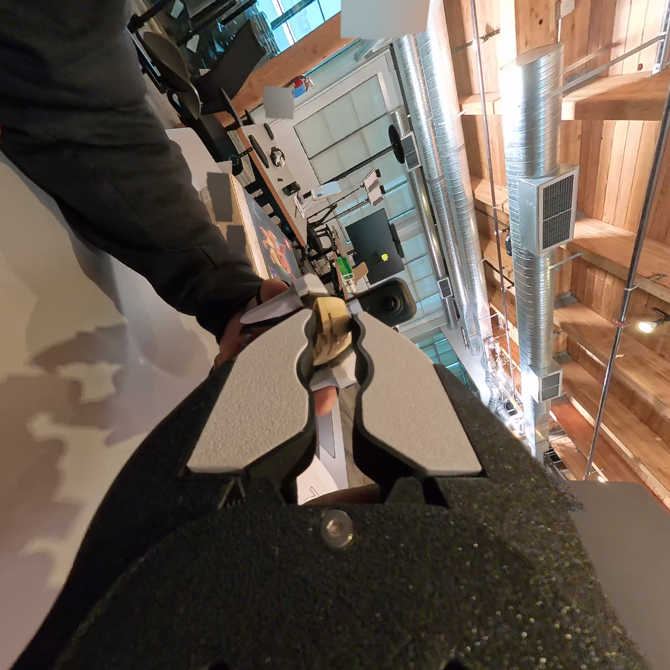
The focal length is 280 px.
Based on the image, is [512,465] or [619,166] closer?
[512,465]

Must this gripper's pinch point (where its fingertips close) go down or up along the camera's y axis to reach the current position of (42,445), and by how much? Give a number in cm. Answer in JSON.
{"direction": "down", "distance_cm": 8.7}

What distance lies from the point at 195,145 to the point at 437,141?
194.11 inches

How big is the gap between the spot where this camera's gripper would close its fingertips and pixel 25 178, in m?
0.314

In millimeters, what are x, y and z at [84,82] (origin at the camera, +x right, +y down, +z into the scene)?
(-188, -189, 211)

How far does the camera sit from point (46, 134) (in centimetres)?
21.8

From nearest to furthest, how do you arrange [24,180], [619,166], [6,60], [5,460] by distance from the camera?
[5,460] → [6,60] → [24,180] → [619,166]

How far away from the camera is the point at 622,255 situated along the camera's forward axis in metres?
2.520

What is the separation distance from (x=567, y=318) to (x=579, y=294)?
1.184 ft

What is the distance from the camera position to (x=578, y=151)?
9.327ft

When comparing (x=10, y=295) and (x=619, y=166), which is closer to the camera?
(x=10, y=295)

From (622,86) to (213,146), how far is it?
2943 mm

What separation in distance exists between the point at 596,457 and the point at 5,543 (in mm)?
6545

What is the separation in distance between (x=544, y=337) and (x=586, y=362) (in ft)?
4.460

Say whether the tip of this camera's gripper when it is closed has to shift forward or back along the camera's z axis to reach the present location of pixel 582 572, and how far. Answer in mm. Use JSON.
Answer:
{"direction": "back", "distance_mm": 96}

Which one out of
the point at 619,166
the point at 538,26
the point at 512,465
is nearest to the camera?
the point at 512,465

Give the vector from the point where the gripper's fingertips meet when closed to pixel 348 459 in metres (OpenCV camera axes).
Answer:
(0.146, 1.395, 2.996)

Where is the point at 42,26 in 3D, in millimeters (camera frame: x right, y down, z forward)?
(-197, -207, 189)

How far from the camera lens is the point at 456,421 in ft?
0.245

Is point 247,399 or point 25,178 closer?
point 247,399

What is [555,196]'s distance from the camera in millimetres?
2391

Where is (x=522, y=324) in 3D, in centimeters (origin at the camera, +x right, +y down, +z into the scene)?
(249.4, -14.2, 374.5)

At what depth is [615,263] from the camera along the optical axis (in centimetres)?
251.0

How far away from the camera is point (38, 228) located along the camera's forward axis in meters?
0.253

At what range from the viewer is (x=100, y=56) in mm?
212

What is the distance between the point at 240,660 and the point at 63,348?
0.954 ft

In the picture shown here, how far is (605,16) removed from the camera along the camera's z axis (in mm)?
2160
